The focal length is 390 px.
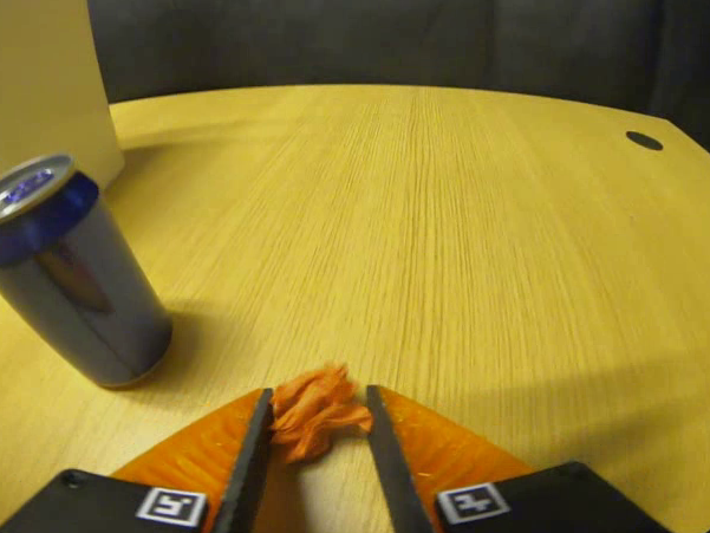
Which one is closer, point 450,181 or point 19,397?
point 19,397

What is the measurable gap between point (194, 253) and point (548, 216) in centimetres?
29.4

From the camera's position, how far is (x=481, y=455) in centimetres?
9.8

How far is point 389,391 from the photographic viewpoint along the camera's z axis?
0.481ft

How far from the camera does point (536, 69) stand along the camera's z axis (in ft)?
1.964

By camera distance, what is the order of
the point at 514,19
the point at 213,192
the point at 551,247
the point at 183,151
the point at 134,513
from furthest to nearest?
1. the point at 514,19
2. the point at 183,151
3. the point at 213,192
4. the point at 551,247
5. the point at 134,513

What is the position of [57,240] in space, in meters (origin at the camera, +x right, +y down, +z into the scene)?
(-0.111, -0.011, 0.114)

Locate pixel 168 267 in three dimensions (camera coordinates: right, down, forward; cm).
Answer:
(-13.3, 0.1, 25.6)

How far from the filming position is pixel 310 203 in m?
0.323

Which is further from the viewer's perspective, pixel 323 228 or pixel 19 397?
pixel 323 228

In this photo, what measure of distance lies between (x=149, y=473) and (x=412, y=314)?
0.171 m

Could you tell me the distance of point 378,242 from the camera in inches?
11.00

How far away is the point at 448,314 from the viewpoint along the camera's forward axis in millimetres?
222

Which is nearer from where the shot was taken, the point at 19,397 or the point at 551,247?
the point at 19,397

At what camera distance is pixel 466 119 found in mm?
491

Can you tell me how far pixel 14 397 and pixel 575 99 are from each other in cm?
93.8

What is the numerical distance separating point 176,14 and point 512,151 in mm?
714

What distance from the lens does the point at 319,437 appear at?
0.141 m

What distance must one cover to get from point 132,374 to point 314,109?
1.618 feet

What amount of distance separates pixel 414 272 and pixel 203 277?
0.140 metres

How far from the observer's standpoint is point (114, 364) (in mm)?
159

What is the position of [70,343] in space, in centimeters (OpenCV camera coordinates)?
(-12.8, 4.1, 13.9)

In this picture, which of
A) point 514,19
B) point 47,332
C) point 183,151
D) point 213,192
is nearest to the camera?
point 47,332
